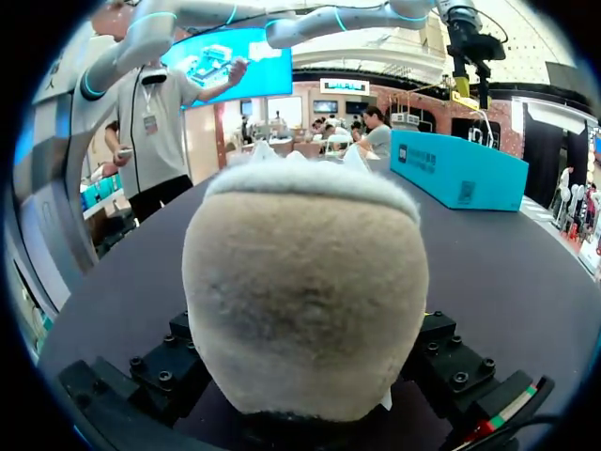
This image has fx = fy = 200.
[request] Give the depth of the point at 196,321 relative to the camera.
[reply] Close to 4.5 cm.
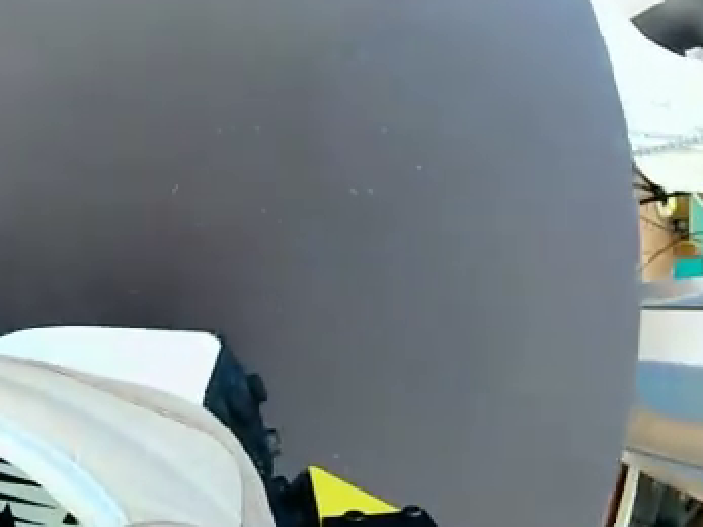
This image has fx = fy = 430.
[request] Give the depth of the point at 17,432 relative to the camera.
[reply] Close to 5.6 cm.
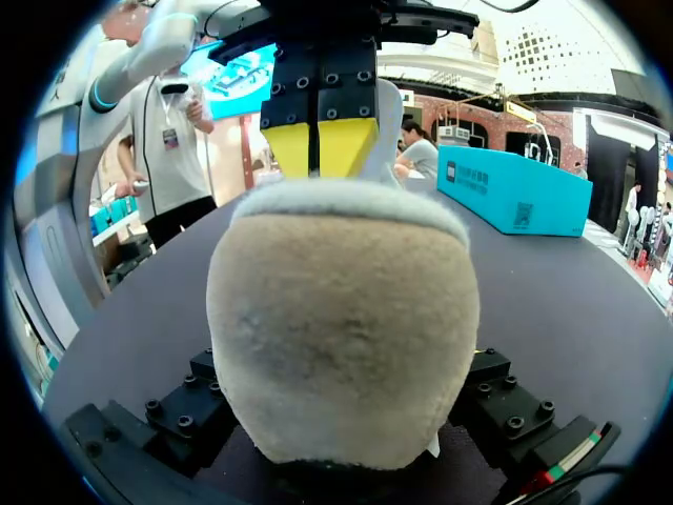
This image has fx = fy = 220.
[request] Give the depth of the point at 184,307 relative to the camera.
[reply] Close to 18.0 cm.
